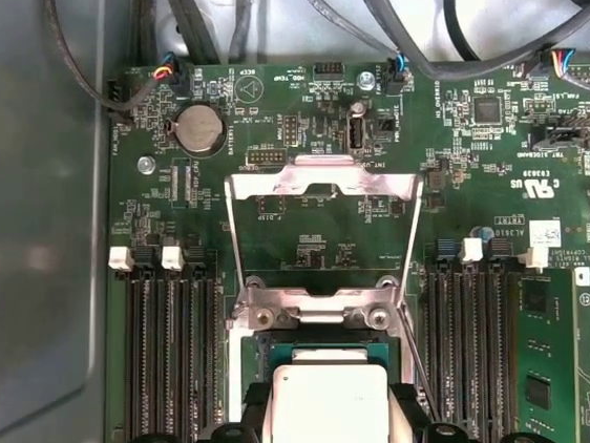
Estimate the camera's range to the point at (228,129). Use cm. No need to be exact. It's roughly 18cm from the lens.
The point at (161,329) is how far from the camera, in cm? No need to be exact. It's roughly 17cm from the lens.
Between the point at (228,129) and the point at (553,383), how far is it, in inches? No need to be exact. Around 6in, point to point.
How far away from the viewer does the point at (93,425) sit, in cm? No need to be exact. About 17cm from the camera.
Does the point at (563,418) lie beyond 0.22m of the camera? no
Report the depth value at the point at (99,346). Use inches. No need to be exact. Roughly 7in from the viewpoint.
